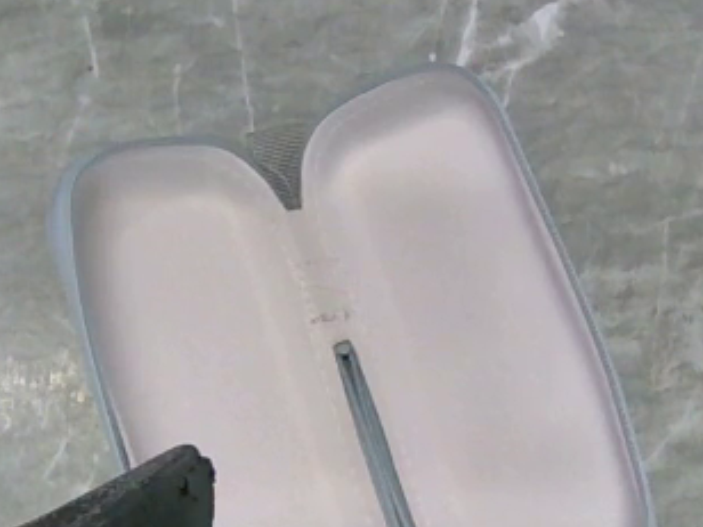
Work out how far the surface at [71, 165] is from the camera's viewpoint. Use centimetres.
33.4 cm
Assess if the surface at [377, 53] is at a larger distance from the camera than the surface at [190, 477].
Yes
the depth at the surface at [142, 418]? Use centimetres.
32.0 cm
